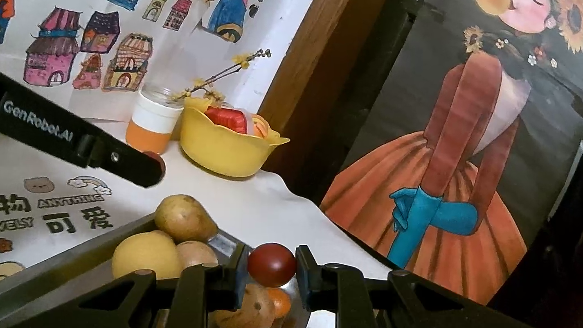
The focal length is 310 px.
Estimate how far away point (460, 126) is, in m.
0.677
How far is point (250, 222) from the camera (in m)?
0.458
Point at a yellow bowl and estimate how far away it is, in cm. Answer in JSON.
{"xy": [223, 151], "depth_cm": 50.8}
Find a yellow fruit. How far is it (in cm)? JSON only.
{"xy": [153, 251], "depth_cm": 22.3}
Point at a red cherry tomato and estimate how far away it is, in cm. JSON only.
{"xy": [271, 262], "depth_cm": 14.0}
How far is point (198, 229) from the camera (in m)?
0.315
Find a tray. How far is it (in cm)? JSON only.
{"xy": [80, 269], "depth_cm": 21.6}
